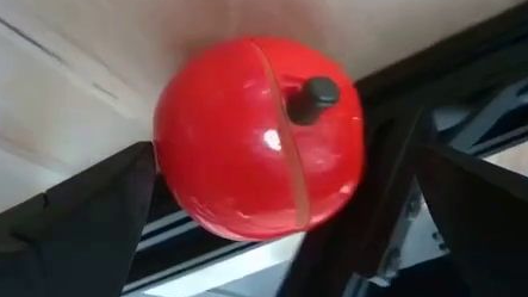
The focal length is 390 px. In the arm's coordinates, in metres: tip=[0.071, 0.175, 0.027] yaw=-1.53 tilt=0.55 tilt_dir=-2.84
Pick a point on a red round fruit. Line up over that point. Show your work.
Red round fruit: at (258, 121)
Spot straight below the gripper: (298, 159)
Error right in the image ≈ -0.012 m
Error up in the image ≈ 0.023 m
Image right, in the arm's axes = (cos(yaw), sin(yaw)) = (cos(-1.53), sin(-1.53)) = (0.041, -0.999)
Image up, in the arm's axes = (-sin(yaw), cos(yaw)) = (0.999, 0.041)
Move = error right × image right + error up × image up = -0.012 × (0.041, -0.999) + 0.023 × (0.999, 0.041) = (0.022, 0.013) m
Goal = tip + move = (0.071, 0.175) + (0.022, 0.013) = (0.093, 0.188) m
Length of the move = √(0.022² + 0.013²) = 0.026 m
Lined up already (within 0.02 m)? 0.026 ≥ 0.02, so no
